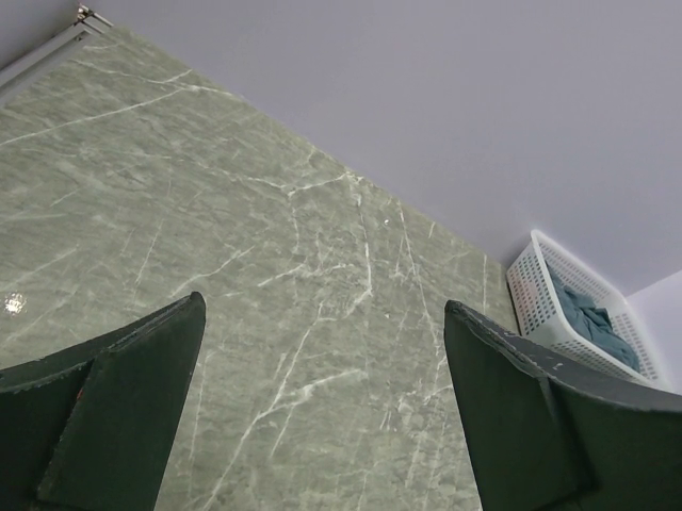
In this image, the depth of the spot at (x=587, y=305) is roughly 91.1 cm.
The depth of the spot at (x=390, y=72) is 64.0 cm.
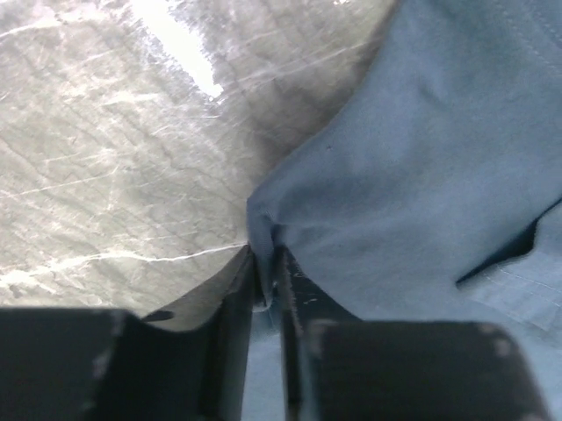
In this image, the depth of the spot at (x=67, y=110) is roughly 12.0 cm.
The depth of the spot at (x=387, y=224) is 13.9 cm.
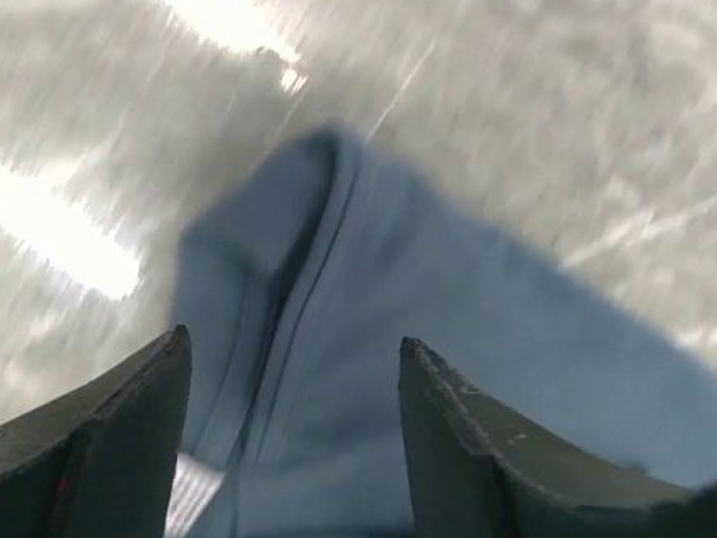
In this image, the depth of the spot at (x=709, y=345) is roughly 23.2 cm.
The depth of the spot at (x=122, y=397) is 10.0 cm.
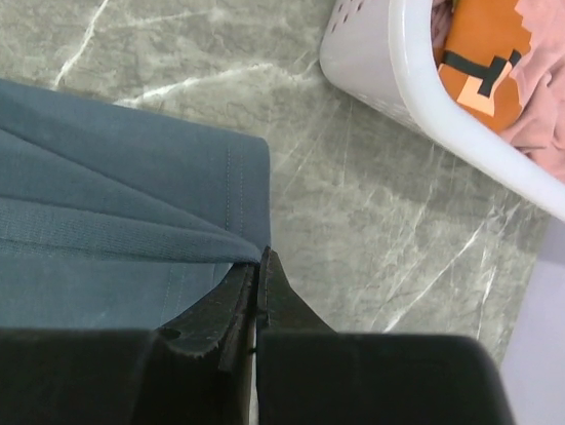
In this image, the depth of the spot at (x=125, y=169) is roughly 17.8 cm.
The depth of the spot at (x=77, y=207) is 16.9 cm.
